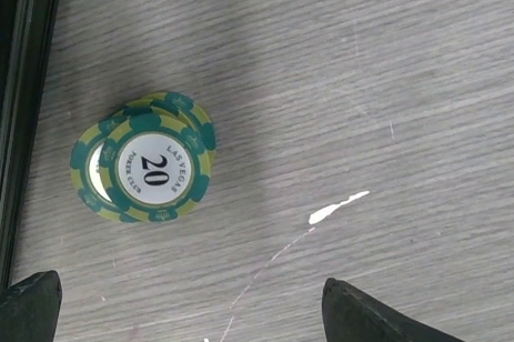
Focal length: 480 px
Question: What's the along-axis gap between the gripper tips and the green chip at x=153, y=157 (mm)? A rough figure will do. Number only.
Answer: 46

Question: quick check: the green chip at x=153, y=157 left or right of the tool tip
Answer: left

